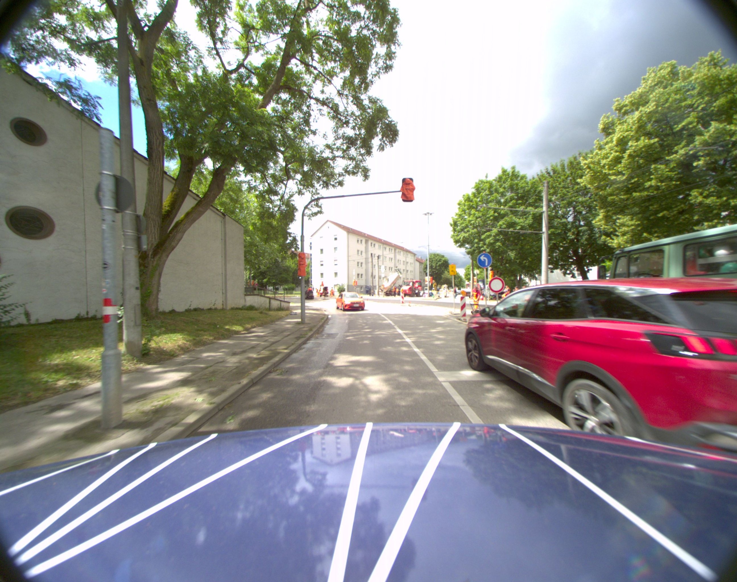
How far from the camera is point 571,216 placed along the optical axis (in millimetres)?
31853

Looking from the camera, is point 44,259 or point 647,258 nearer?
point 647,258

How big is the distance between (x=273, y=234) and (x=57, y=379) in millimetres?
10712

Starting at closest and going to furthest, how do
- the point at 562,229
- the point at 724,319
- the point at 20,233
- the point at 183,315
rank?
the point at 724,319, the point at 20,233, the point at 183,315, the point at 562,229

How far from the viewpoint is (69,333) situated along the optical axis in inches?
249

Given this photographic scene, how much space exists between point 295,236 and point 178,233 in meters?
5.43

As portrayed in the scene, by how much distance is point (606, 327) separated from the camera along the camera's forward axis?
2.29m

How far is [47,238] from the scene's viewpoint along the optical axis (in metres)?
7.25

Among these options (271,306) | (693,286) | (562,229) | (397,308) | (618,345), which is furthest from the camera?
(562,229)

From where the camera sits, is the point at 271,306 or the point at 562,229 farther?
the point at 562,229

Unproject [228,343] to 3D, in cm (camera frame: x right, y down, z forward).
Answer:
(-426, 149, 780)

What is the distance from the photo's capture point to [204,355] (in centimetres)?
643

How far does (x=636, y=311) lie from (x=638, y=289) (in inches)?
186

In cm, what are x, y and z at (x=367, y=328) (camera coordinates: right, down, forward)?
(-12, 154, 1140)

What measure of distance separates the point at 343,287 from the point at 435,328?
43275 mm

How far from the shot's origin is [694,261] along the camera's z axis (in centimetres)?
405

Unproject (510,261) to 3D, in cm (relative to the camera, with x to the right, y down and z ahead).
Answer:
(1710, -399, 3151)

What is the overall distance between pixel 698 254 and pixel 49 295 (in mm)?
14479

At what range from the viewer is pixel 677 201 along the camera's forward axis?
16287mm

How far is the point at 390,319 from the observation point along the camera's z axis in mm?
15344

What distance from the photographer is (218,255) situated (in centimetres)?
1247

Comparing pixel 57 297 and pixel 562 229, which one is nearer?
pixel 57 297

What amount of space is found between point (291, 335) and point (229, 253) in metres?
6.47
